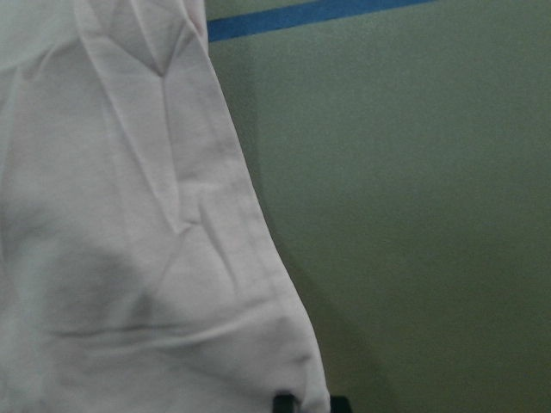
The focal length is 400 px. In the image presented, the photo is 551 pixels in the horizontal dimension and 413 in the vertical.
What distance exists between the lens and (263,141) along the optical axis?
0.174m

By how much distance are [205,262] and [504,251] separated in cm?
12.4

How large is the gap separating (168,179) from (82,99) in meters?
0.052

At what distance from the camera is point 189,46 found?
0.174 metres

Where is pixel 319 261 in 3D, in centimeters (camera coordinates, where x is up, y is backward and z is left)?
(-2.4, -16.9, -1.8)

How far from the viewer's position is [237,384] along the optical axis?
0.520 feet

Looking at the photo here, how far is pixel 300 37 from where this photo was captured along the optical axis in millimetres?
178

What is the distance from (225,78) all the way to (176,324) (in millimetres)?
107

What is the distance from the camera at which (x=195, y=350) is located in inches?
6.26

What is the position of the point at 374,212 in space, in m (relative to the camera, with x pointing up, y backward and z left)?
(-0.003, -0.169, -0.042)

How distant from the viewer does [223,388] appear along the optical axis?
15.9cm

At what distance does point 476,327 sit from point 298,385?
7.6 cm

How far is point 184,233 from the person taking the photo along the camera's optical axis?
167 millimetres

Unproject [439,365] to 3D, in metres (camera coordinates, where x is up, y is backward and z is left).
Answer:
(-0.065, -0.162, -0.066)

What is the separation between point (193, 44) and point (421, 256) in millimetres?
134

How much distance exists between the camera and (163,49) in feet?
0.573

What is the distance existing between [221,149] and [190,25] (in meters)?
0.055

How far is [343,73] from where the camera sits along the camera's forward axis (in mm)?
175
